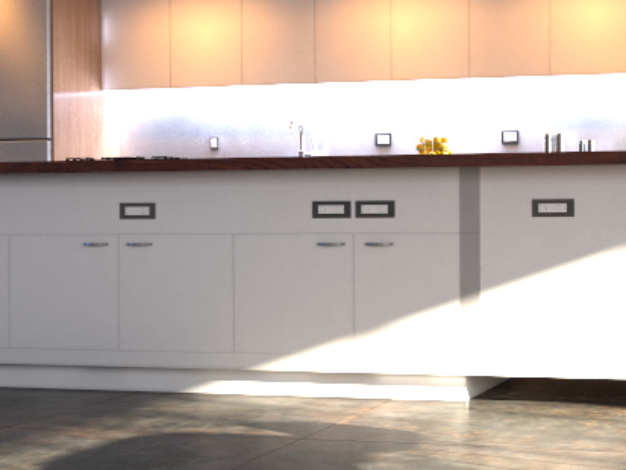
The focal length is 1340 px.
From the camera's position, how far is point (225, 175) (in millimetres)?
5526

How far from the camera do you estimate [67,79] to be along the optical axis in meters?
8.40

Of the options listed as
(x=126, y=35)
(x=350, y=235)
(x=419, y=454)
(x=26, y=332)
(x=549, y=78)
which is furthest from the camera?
(x=126, y=35)

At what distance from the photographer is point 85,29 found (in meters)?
8.59

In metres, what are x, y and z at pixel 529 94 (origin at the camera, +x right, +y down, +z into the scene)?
(1.30, -0.84, 7.98)

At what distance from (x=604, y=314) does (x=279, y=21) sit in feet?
12.9

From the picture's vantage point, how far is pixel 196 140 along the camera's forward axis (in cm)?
878

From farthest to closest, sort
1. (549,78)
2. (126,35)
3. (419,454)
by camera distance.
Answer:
(126,35) → (549,78) → (419,454)

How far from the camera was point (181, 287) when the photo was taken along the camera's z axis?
18.4ft

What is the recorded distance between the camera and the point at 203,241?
5565mm

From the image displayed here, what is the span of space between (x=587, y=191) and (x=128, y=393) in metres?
2.08

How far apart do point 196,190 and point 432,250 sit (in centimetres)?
103

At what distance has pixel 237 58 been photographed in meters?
8.41

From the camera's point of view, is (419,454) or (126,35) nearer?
(419,454)

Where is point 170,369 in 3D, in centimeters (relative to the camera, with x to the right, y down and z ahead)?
(-58, 56, 569)

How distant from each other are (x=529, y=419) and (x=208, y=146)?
14.6ft

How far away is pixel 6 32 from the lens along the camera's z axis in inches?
326

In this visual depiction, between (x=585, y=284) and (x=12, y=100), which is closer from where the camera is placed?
(x=585, y=284)

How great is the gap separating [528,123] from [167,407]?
3558 mm

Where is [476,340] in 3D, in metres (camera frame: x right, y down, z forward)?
(0.63, 0.41, 5.15)

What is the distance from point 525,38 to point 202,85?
2072 millimetres

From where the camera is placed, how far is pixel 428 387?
5283 millimetres

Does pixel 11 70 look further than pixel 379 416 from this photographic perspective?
Yes
